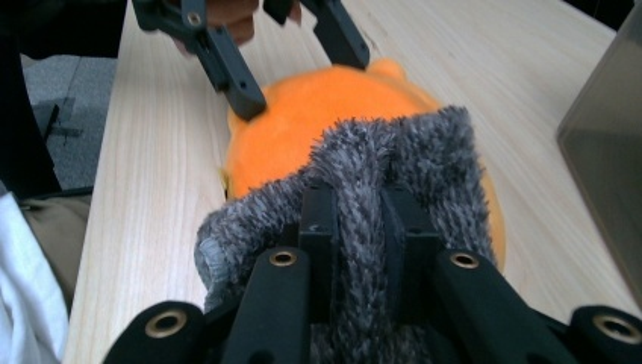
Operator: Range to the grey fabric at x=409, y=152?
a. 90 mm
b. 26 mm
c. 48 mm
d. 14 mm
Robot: a
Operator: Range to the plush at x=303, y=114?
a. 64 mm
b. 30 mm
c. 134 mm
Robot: c
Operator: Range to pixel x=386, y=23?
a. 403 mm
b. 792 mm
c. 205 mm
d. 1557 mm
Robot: a
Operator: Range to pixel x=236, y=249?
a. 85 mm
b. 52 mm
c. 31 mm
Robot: a
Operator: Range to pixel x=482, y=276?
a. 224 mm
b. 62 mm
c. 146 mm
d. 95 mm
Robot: b
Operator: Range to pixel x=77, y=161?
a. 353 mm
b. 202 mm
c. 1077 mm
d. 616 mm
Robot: c
